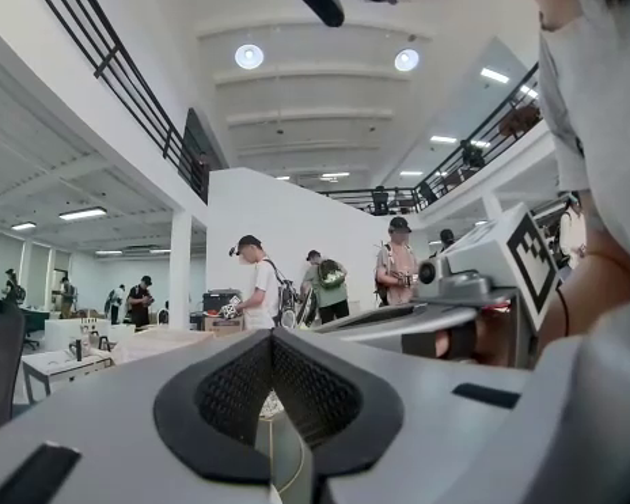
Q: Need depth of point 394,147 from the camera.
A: about 6.63 m
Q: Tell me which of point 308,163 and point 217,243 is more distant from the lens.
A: point 308,163
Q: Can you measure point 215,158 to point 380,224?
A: about 4.56 m
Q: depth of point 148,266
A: about 3.99 m
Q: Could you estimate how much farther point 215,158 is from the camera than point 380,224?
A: about 0.73 m
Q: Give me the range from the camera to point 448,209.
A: about 5.03 m
